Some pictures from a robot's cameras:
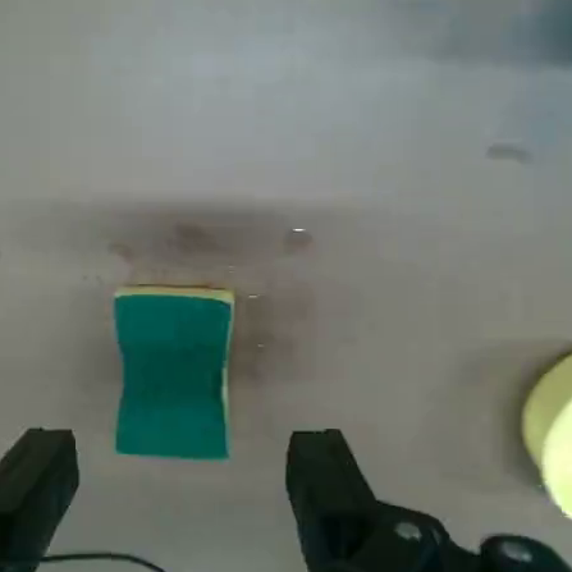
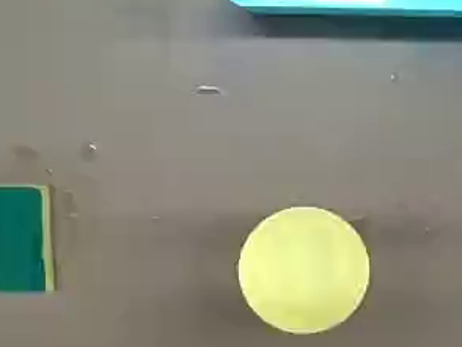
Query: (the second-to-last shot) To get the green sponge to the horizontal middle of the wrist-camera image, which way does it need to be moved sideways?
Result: right
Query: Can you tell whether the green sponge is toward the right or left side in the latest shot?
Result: left
